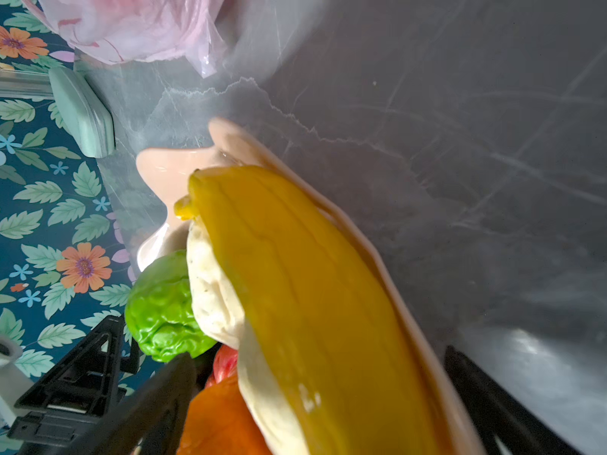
**How far does the hand need to go straight ahead to be even with the plastic bag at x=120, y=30? Round it. Reply in plain English.**
The plastic bag: 11cm.

**How far does the hand need to go straight ahead to be even with the green fruit? Round it. Reply in plain English.**
The green fruit: 6cm.

**Lateral offset direction of the green fruit relative to the TCP: left or right? Reply in plain English.**
It's left for the green fruit.

**Is the plastic bag positioned to the left or right of the gripper in this frame? Reply in plain English.**
I'd say left.

